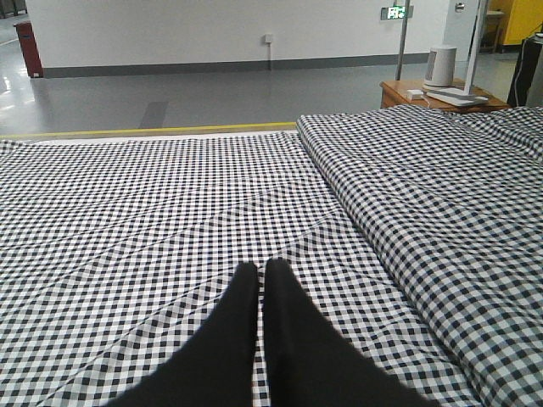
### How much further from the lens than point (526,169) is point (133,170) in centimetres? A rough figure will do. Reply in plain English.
The offset in depth of point (133,170) relative to point (526,169) is 27 cm.

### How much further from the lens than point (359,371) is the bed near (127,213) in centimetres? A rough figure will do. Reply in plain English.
The offset in depth of the bed near (127,213) relative to point (359,371) is 97 cm.

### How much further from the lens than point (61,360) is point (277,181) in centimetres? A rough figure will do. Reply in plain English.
The offset in depth of point (277,181) relative to point (61,360) is 52 cm.

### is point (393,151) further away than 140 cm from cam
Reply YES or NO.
NO

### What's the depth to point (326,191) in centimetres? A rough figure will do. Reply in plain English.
The camera's distance to point (326,191) comes out to 110 cm.

